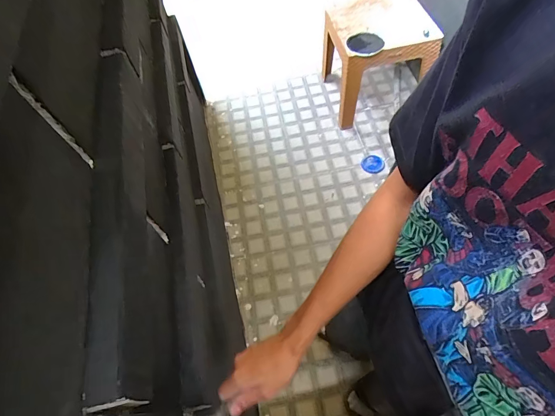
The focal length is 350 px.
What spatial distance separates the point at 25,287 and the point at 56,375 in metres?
0.098

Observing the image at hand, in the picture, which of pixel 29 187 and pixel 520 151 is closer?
pixel 520 151

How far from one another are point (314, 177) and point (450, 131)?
5.201ft

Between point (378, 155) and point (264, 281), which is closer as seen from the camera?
point (264, 281)

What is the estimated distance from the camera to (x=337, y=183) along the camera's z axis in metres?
1.822

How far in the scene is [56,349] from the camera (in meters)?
0.359

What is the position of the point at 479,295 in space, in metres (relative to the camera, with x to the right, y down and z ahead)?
(0.157, 0.068, 0.271)

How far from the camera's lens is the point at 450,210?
11.64 inches

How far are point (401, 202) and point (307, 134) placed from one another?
164.5 centimetres

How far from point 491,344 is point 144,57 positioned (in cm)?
107.3

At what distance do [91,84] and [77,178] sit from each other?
0.275 m

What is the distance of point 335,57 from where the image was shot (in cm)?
238.6

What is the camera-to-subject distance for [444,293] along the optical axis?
307 mm

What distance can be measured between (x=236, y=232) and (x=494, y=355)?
1495mm

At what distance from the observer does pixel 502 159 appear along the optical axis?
22.1 cm

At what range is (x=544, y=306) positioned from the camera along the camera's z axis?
0.214 m

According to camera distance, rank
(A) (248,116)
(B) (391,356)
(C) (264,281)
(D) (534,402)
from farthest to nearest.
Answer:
(A) (248,116), (C) (264,281), (B) (391,356), (D) (534,402)

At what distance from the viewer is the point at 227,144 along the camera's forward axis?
1983 millimetres

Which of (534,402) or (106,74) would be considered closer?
(534,402)

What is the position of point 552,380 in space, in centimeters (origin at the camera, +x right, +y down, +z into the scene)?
(16.5, 10.3, 20.9)

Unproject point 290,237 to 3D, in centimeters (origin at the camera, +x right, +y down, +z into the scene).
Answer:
(6.3, 14.1, 165.9)

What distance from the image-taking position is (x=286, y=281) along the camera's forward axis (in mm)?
1530

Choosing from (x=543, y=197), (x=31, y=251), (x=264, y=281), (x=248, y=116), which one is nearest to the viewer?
(x=543, y=197)
